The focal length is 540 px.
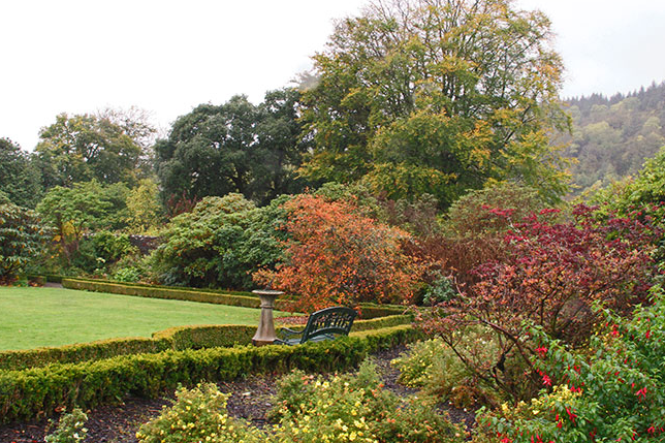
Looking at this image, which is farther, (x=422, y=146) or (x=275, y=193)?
(x=275, y=193)

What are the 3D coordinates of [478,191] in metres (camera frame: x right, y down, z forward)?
(4.76, -0.97, 17.50)

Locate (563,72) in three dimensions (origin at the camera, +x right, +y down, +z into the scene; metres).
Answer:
(10.08, -6.49, 23.59)

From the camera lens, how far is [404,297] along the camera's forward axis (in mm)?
11584

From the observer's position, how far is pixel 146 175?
43.1 metres

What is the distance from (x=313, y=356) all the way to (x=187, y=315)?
5.69 metres

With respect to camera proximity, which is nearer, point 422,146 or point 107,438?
point 107,438

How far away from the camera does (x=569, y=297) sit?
5084 mm

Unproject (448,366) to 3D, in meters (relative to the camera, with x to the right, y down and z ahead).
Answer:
(1.37, 1.71, 6.30)

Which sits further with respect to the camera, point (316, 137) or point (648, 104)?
point (648, 104)

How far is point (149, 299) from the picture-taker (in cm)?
1568

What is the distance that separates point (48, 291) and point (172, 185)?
42.1ft

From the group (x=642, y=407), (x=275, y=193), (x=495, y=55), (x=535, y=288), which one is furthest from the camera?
(x=275, y=193)

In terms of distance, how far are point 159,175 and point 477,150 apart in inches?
685

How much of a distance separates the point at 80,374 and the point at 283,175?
2430 centimetres

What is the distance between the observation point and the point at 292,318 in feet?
38.3

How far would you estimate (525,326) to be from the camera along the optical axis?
3.26 m

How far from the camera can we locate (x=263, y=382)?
662 cm

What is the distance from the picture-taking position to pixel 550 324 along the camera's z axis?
206 inches

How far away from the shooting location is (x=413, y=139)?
2163 centimetres

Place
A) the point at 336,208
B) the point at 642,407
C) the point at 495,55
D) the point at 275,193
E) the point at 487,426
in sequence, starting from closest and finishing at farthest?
the point at 642,407
the point at 487,426
the point at 336,208
the point at 495,55
the point at 275,193

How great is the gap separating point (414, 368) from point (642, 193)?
15.9 ft

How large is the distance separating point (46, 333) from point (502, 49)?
21217 mm
